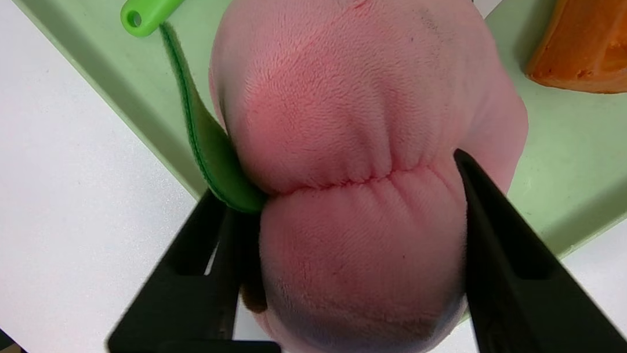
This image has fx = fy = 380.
direct distance the brown cake slice at column 594, row 46–the pink plush peach at column 344, row 110:
4 inches
front-most of the surface at column 564, row 86, the pink plush peach at column 344, row 110:
the pink plush peach at column 344, row 110
camera depth of the brown cake slice at column 594, row 46:
5 inches
